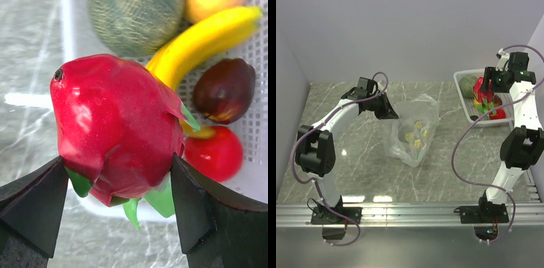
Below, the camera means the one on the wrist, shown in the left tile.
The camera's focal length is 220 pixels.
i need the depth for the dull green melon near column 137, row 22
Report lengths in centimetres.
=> 24
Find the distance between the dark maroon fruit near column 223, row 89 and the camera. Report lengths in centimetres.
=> 27
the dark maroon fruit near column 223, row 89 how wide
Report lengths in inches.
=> 3
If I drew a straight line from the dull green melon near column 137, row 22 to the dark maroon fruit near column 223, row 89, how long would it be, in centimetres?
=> 13
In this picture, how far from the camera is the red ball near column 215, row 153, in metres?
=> 0.28
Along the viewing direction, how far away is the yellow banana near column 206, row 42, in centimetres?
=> 25
